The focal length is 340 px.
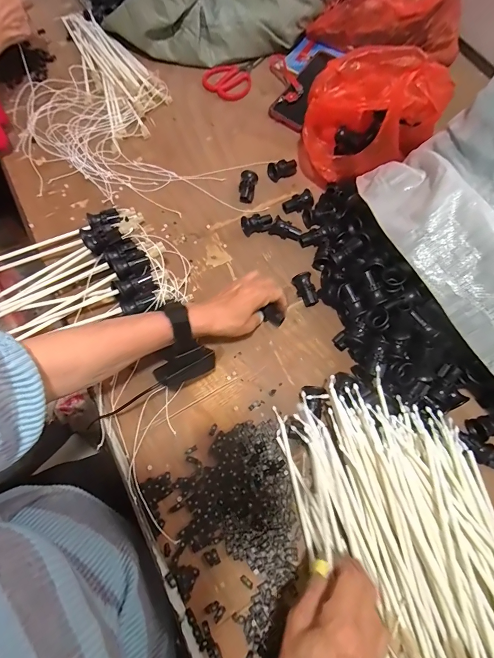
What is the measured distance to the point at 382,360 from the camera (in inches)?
16.72

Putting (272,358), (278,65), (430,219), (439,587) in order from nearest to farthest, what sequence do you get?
1. (439,587)
2. (430,219)
3. (272,358)
4. (278,65)

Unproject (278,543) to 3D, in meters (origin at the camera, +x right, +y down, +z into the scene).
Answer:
(0.035, 0.243, 0.384)

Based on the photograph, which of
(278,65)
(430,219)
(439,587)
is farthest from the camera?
(278,65)

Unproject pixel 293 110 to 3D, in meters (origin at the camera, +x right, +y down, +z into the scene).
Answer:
(0.086, -0.404, 0.627)

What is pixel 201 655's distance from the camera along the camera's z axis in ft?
1.121

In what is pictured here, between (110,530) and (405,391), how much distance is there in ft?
1.285

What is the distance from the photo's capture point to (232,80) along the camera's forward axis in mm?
657

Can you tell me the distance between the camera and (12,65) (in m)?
0.631

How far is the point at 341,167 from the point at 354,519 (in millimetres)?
486

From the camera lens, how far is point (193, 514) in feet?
1.284

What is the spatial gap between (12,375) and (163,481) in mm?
213

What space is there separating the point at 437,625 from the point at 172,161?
0.705 m

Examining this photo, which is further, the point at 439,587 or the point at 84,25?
the point at 84,25

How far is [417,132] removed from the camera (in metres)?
0.498

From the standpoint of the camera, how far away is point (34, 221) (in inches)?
20.81

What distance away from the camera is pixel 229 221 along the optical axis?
54.9 centimetres

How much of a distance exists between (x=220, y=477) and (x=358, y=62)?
63.2cm

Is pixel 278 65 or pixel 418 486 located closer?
pixel 418 486

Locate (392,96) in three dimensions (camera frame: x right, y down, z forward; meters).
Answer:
(0.190, -0.305, 0.445)

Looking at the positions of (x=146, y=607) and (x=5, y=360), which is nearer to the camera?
(x=5, y=360)

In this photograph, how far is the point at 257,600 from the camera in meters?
0.363

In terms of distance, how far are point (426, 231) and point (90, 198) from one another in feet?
1.636
